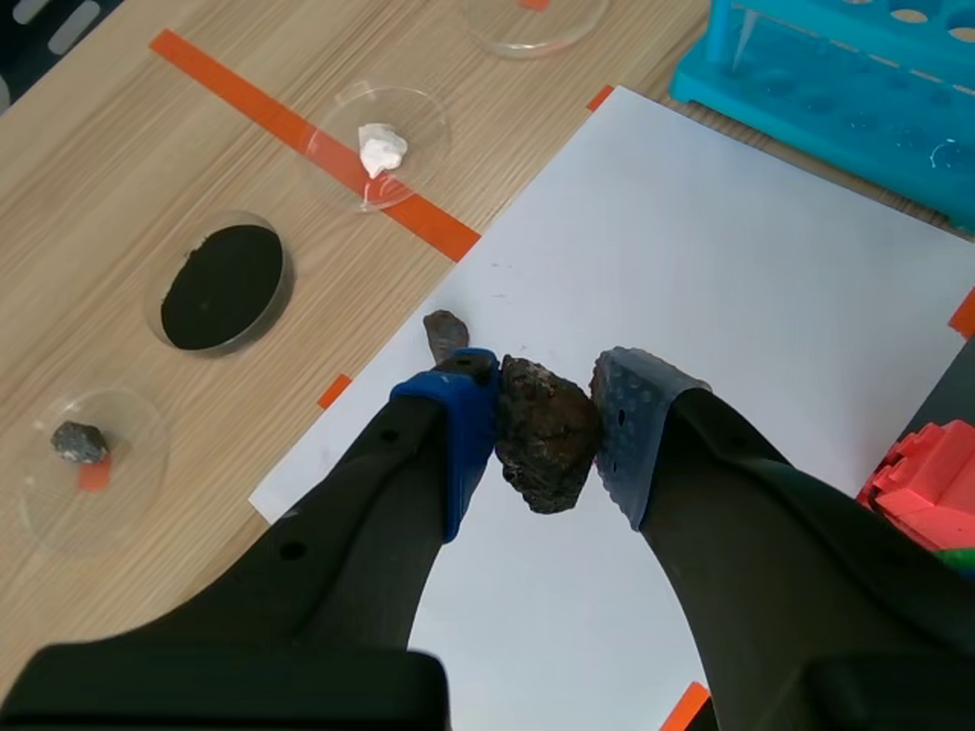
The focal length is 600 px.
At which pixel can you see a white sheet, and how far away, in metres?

(733, 245), 0.285 m

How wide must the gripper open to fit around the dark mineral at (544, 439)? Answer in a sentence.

For the dark mineral at (544, 439), the width is 0.025 m.

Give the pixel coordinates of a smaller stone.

(445, 332)

